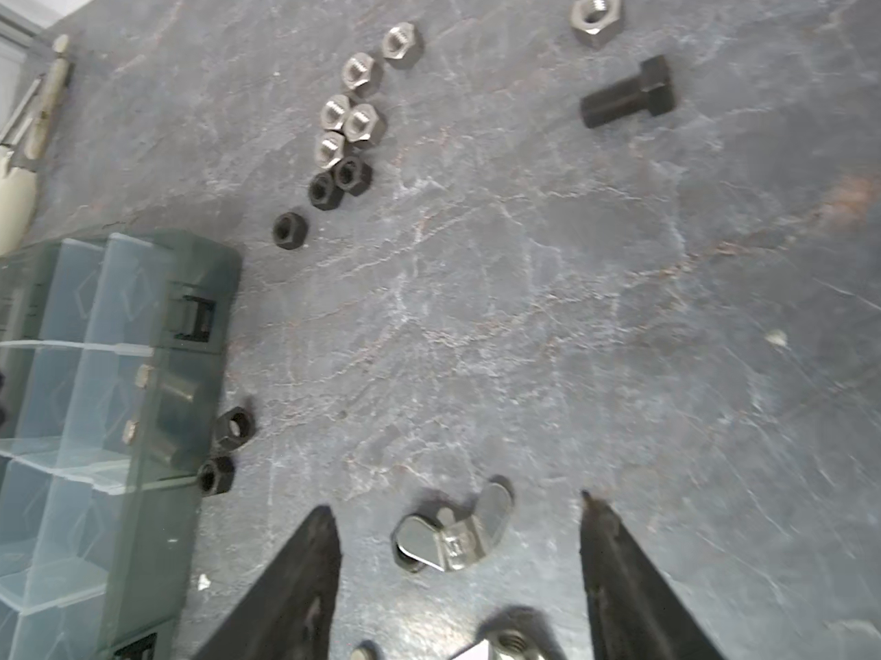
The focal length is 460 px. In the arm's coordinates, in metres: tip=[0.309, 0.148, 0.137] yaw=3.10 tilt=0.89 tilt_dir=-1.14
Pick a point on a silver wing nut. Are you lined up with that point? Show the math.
Silver wing nut: pixel (454, 539)
Spot straight below the gripper: (594, 471)
Offset right in the image ≈ -0.060 m
Offset up in the image ≈ -0.028 m
Image right, in the arm's axes = (cos(yaw), sin(yaw)) = (cos(3.10), sin(3.10)) = (-0.999, 0.042)
Image up, in the arm's axes = (-sin(yaw), cos(yaw)) = (-0.042, -0.999)
Move = offset right × image right + offset up × image up = -0.060 × (-0.999, 0.042) + (-0.028) × (-0.042, -0.999) = (0.061, 0.025) m
Target = tip + move = (0.309, 0.148) + (0.061, 0.025) = (0.370, 0.173) m
Distance to move = √(0.061² + 0.025²) = 0.066 m
Lined up (within 0.02 m)? 0.066 ≥ 0.02, so no
